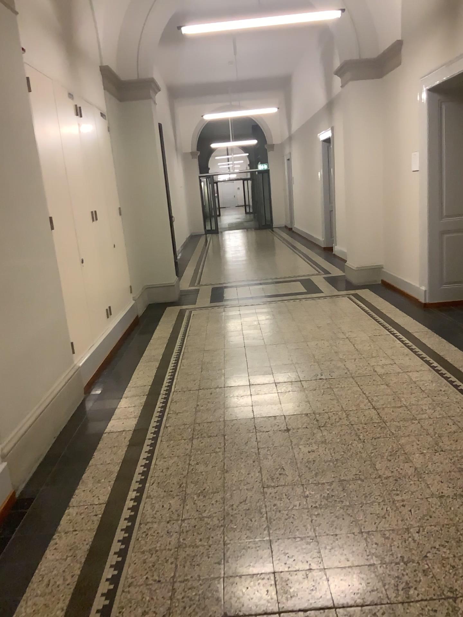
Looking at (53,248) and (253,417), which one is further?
(53,248)

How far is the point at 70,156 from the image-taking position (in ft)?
15.0

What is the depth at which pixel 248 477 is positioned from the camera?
2.71m

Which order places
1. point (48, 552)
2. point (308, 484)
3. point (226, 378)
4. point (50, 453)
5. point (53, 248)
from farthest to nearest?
point (226, 378), point (53, 248), point (50, 453), point (308, 484), point (48, 552)

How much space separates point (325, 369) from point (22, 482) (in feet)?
7.92

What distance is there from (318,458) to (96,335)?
2806 mm

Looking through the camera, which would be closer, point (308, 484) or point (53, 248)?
point (308, 484)

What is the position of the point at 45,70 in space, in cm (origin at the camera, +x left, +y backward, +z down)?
(147, -407, -184)

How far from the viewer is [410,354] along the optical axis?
14.2 ft

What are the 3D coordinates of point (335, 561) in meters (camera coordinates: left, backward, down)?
(-0.42, -2.06, 1.05)

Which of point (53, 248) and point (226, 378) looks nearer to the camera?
point (53, 248)

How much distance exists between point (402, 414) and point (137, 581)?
6.32 feet

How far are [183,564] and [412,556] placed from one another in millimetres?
930

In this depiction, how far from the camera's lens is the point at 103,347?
493cm

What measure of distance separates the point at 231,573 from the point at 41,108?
349 centimetres

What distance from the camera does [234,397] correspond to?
376 centimetres

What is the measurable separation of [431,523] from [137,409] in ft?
7.01

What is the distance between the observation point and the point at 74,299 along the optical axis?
13.9 ft

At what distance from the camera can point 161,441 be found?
3188 millimetres

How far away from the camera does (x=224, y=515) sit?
2.40m

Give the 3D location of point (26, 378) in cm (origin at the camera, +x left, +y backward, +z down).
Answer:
(123, -309, 46)

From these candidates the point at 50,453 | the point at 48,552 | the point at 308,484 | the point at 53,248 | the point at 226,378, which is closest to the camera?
the point at 48,552

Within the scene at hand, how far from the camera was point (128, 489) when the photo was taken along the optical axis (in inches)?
106
